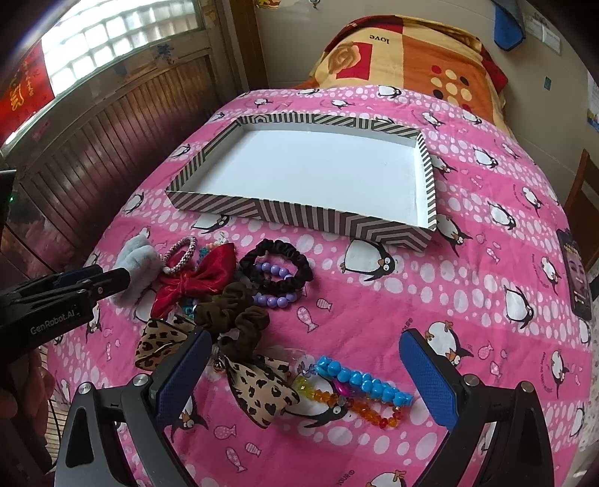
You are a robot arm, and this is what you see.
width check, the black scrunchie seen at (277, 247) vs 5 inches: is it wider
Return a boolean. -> false
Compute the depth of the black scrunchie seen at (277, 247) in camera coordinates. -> Depth: 8.9 inches.
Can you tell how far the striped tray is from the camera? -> Somewhere near 8.5 inches.
